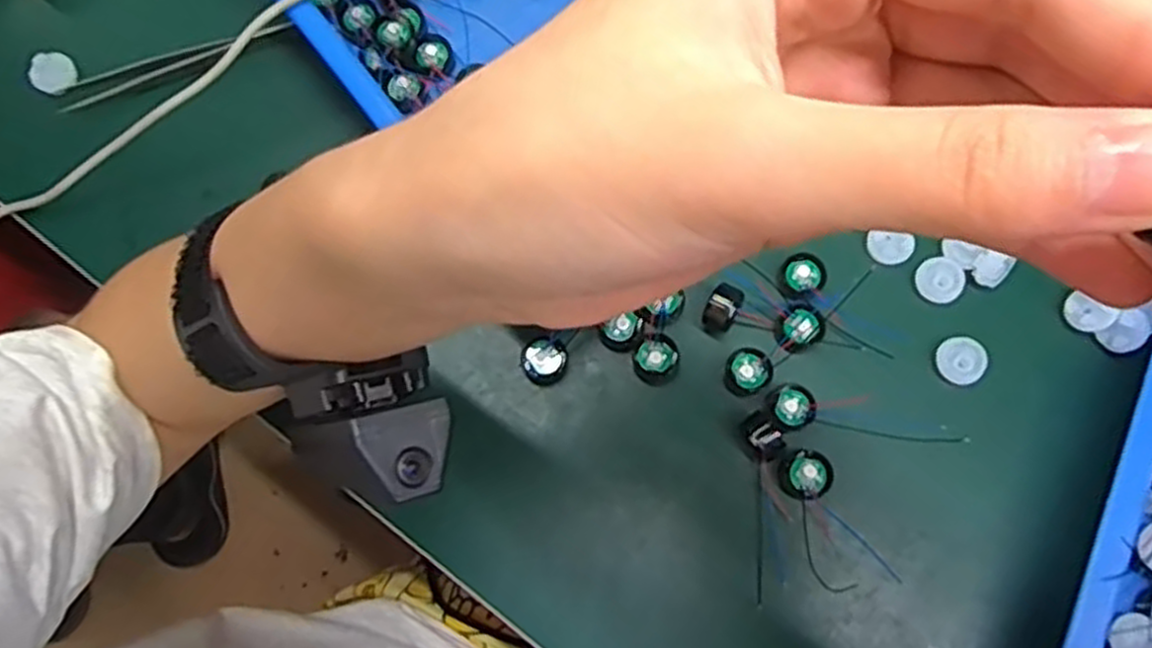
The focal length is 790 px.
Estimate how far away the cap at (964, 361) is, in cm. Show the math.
Opposite edges: (933, 361), (989, 361)
Real span: about 2.5 cm
Apparent span = 989 - 933 = 56 px
Depth = focal length * real span / apparent span = 790 * 2.5 / 56 = 35.3 cm
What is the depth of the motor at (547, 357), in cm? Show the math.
Opposite edges: (545, 335), (544, 386)
Real span: about 2.3 cm
Apparent span = sqrt((545 - 544)^2 + (386 - 335)^2) = 51 px
Depth = focal length * real span / apparent span = 790 * 2.3 / 51 = 35.6 cm
